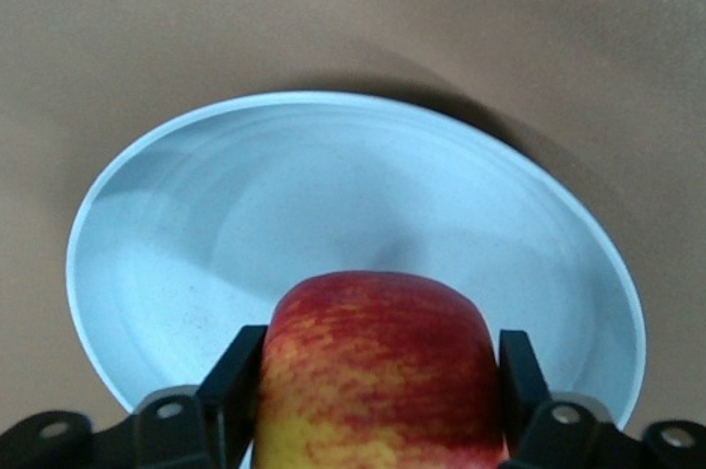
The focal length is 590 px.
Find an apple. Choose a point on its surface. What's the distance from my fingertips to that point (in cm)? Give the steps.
Where the fingertips would meet: pixel (383, 377), depth ~ 16.4 cm
Apple: pixel (380, 417), depth ~ 11.8 cm
Forward = object depth - fingertip depth = 11.8 - 16.4 = -4.6 cm
Right of the fingertips ~ 0.2 cm
Down from the fingertips ~ -0.9 cm
Total distance = sqrt(forward**2 + right**2 + down**2) = sqrt((-4.6)**2 + 0.2**2 + (-0.9)**2) = 4.7 cm
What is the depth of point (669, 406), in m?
0.233
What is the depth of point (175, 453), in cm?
9.5
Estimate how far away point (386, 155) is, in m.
0.182
